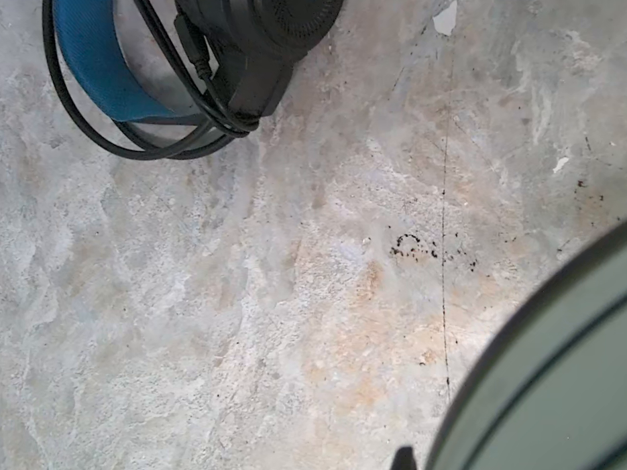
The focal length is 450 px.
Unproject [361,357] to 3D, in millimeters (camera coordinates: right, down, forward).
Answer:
(35, 77, 311)

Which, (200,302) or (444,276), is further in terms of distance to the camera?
(200,302)

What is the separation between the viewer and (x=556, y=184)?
0.25 meters

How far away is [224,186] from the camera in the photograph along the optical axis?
34.8 centimetres

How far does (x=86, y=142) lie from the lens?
1.301 feet

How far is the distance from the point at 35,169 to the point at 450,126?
331 millimetres

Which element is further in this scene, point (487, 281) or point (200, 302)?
point (200, 302)

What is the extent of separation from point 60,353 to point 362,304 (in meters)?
0.25

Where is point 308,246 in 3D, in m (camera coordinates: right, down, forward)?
(0.000, 0.007, 0.322)

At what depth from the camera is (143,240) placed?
380 mm

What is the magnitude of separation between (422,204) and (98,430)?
30.4 cm

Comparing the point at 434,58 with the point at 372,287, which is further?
the point at 372,287

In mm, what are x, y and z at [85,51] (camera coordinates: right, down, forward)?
(-148, -118, 349)

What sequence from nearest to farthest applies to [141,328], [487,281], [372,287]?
[487,281]
[372,287]
[141,328]

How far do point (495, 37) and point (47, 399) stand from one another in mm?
427

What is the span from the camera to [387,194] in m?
0.30

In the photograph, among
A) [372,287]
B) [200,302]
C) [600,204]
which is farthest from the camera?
[200,302]

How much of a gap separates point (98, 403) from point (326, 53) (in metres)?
0.31

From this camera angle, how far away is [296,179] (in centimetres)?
32.3

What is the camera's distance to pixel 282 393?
338 mm

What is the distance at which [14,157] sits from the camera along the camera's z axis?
427mm

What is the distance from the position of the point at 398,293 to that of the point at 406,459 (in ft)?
0.69

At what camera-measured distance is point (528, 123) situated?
9.97 inches
